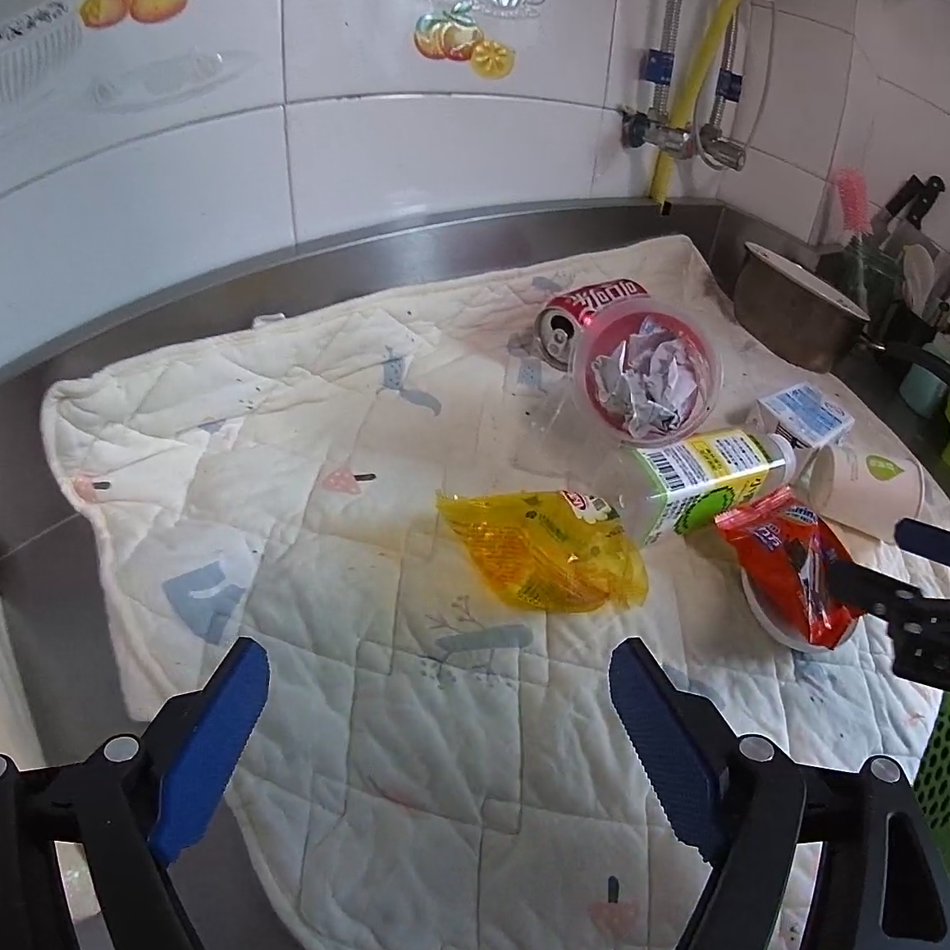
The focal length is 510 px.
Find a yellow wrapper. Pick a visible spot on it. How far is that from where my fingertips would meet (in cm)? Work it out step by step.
Where the fingertips would meet: at (437, 641), depth ≈ 13.1 cm
Yellow wrapper: at (542, 563), depth ≈ 24.6 cm
Forward = object depth − fingertip depth = 24.6 − 13.1 = 11.5 cm
Right of the fingertips ≈ 5.2 cm
Down from the fingertips ≈ -0.8 cm
Total distance = √(forward² + right² + down²) = √(11.5² + 5.2² + (-0.8)²) = 12.6 cm
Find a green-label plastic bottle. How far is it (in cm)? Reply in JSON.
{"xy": [706, 481], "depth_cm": 25.8}
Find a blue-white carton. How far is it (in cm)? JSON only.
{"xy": [805, 415], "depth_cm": 33.0}
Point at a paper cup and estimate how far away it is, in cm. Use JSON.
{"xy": [862, 481], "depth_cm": 26.9}
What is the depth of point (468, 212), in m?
0.374
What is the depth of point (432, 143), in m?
0.318
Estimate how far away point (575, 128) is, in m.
0.376
